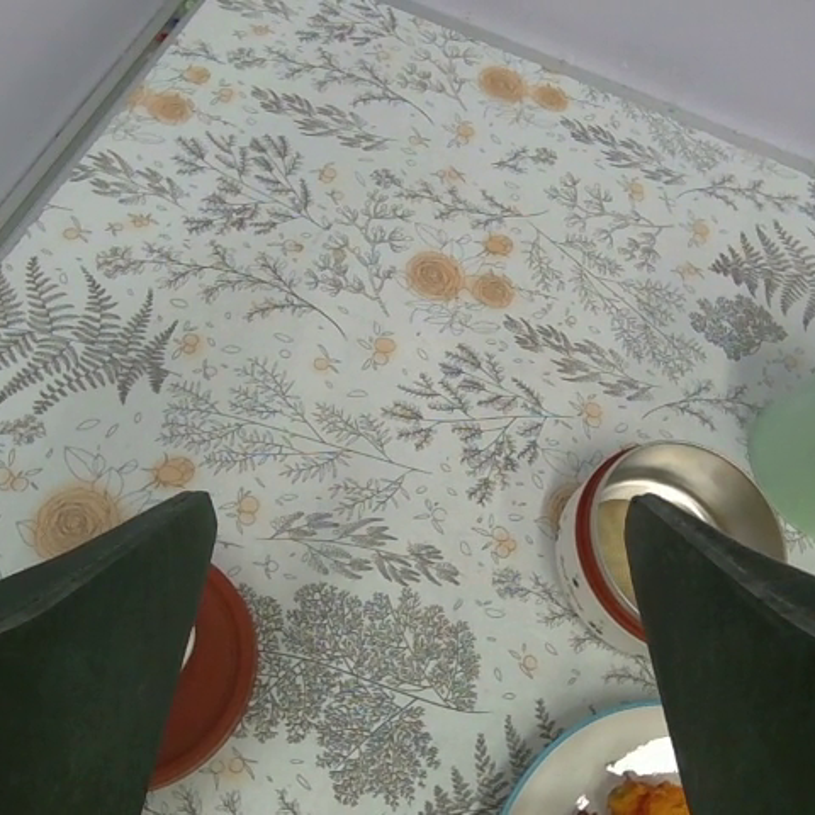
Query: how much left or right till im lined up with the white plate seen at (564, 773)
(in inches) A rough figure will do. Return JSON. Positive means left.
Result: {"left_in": -3}
